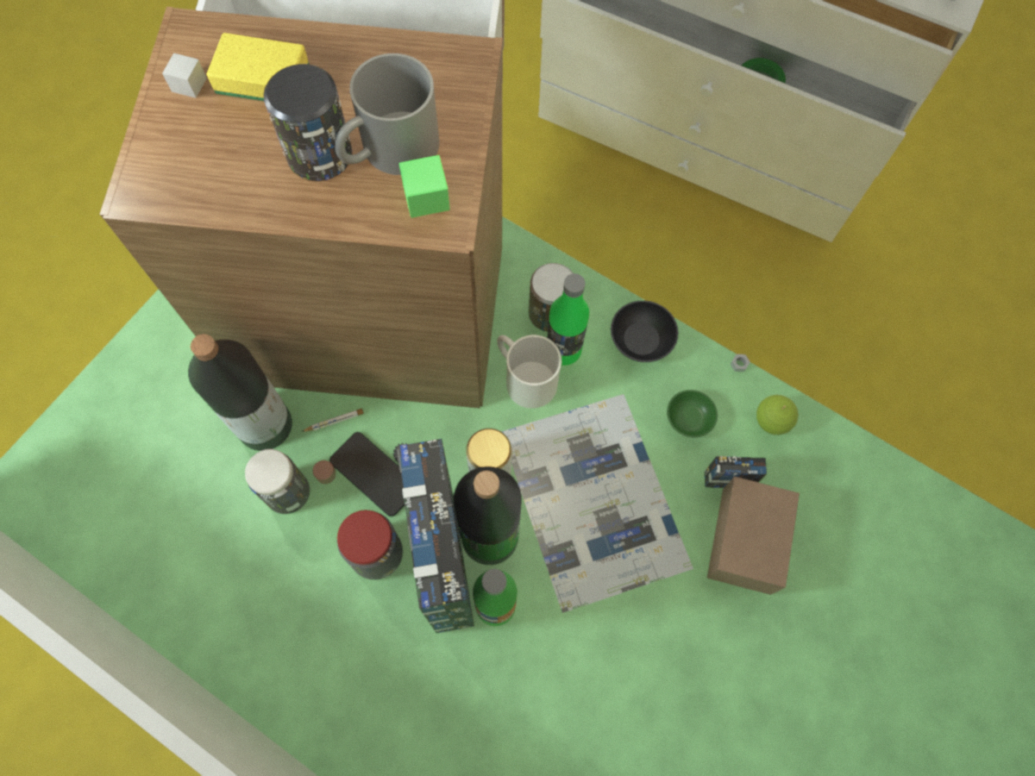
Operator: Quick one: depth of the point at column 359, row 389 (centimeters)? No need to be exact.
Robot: ~138 cm.
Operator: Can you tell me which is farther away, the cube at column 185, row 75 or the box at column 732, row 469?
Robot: The box.
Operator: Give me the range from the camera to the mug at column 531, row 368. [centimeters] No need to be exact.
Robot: ~143 cm.
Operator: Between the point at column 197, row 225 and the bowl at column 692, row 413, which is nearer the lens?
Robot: The point at column 197, row 225.
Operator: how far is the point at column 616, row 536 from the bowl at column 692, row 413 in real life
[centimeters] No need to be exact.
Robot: ~24 cm.
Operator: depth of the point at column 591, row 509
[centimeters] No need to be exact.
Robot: ~135 cm.
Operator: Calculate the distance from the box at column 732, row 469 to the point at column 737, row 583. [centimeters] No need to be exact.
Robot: ~17 cm.
